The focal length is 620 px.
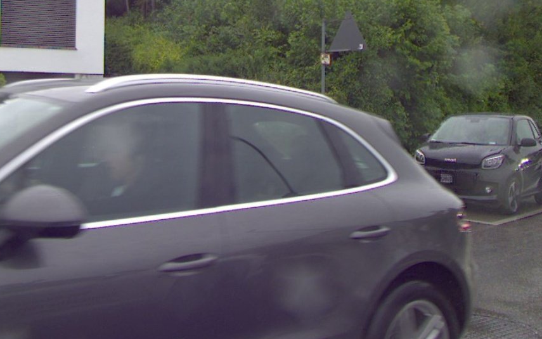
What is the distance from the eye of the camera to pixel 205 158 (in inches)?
117

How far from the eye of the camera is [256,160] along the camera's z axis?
310cm

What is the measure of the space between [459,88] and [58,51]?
1144cm

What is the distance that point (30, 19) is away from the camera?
17643 mm

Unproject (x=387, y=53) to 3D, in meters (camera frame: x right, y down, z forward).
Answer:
(2.58, -2.53, 14.42)

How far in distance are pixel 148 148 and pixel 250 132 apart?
0.72 m

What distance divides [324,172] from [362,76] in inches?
449

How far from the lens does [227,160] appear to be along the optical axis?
301 centimetres

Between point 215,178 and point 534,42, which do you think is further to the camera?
point 534,42

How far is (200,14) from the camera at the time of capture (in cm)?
2409

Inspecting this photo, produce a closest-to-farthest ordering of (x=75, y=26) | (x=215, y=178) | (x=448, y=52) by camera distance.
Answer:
1. (x=215, y=178)
2. (x=448, y=52)
3. (x=75, y=26)

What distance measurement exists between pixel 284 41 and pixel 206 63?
548 centimetres

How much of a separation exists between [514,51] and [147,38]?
1259 cm

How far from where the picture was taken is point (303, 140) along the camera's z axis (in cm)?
292

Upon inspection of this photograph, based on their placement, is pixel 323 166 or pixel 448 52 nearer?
pixel 323 166

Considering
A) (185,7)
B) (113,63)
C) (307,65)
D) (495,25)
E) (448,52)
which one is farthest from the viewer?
(113,63)

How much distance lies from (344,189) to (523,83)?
21147 millimetres

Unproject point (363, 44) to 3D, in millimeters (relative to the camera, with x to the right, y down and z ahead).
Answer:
(1965, -2613, 13766)

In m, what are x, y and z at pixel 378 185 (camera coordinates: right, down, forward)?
(0.51, 0.07, 3.17)

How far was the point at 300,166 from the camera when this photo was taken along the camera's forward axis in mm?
2748

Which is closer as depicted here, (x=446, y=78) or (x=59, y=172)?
(x=59, y=172)

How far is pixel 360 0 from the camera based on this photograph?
602 inches

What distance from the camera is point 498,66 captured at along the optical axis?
22.0m
